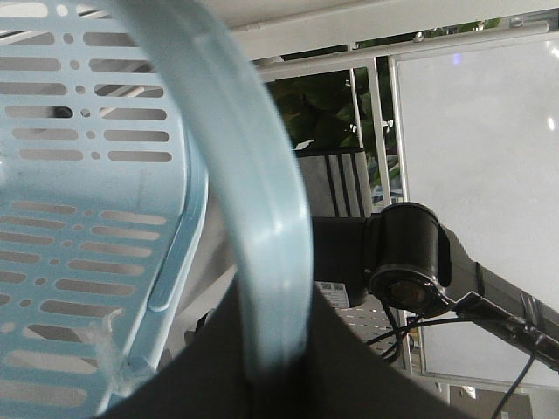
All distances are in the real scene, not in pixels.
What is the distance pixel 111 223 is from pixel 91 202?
0.081 feet

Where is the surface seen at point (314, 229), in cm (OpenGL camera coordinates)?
(4.4, -3.8, -41.3)

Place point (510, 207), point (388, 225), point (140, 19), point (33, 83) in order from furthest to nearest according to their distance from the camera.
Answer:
point (510, 207)
point (388, 225)
point (33, 83)
point (140, 19)

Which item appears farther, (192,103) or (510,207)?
(510,207)

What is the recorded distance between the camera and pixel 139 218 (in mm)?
318

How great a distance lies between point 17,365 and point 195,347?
20.2 centimetres

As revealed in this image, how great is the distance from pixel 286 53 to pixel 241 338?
1.31 m

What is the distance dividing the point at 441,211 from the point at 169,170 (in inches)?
38.72

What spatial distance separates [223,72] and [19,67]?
269 mm

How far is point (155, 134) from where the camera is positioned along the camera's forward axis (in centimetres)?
30.0

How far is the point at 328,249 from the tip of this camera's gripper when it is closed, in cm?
28.4

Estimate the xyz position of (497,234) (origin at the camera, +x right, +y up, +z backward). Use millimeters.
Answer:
(583, -113, -1111)

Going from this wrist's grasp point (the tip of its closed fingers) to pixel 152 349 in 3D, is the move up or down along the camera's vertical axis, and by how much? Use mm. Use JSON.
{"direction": "down", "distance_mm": 61}

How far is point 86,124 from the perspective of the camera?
0.989ft

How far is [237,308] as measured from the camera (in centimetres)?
8.7

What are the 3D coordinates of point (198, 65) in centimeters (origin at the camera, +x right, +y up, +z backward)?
(-1.1, 1.9, -6.7)

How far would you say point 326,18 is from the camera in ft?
4.04

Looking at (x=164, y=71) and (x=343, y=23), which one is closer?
(x=164, y=71)

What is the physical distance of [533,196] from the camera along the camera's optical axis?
3.403 feet

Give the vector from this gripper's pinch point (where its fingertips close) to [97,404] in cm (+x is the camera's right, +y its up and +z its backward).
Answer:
(-8.6, -7.8, -9.9)

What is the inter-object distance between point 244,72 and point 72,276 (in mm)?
258

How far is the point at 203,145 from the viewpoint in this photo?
0.231 feet

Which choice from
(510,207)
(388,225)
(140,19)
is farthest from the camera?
(510,207)

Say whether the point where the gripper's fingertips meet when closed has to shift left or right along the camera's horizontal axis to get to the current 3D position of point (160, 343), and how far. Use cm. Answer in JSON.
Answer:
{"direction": "left", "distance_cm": 5.6}

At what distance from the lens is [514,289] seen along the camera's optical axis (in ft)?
1.43

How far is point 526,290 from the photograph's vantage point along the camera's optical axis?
115.2 cm

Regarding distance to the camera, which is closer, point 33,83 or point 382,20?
point 33,83
